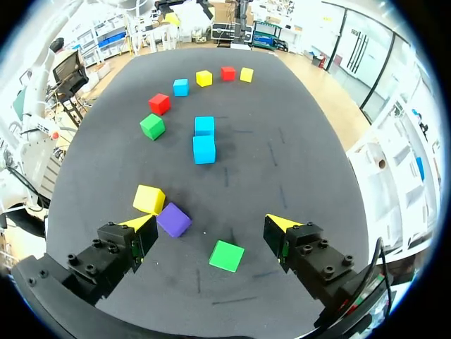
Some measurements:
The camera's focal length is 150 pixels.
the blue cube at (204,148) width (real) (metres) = 0.03
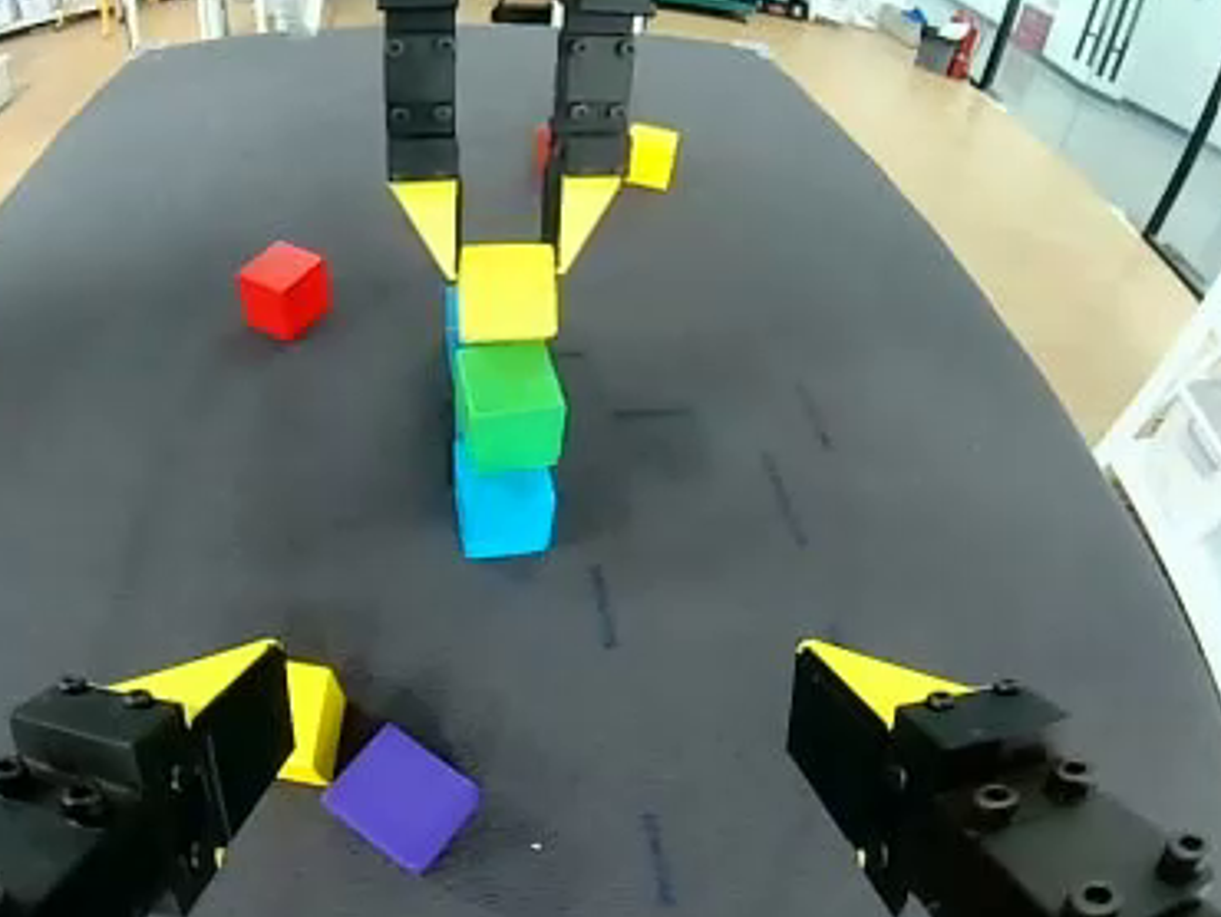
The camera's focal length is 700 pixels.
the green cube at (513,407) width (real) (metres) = 0.03
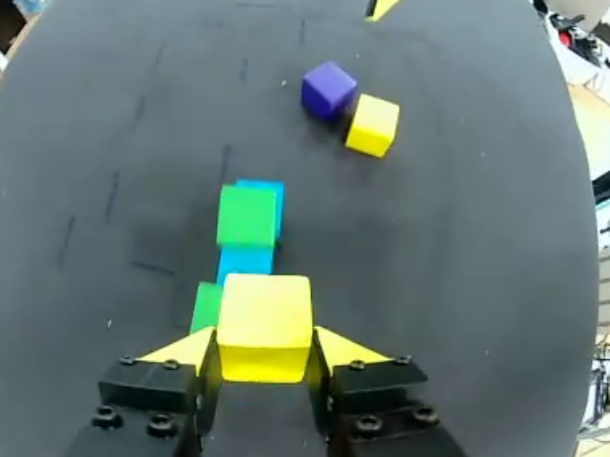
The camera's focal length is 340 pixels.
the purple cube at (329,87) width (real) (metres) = 0.04
